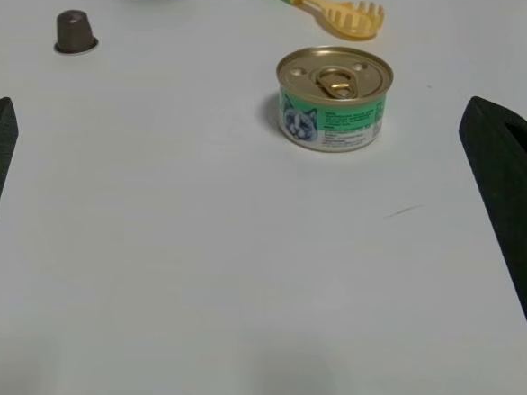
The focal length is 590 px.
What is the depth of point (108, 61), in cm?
45.4
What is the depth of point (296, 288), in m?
0.261
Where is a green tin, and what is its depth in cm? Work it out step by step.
Location: (334, 99)
Opposite edges: (278, 99), (386, 99)
Size in the image = 386 - 278 = 108 px
Real size ~ 6.1 cm
Distance = focal length * real size / size in the image = 590 * 6.1 / 108 = 33.3 cm
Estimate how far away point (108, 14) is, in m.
0.528
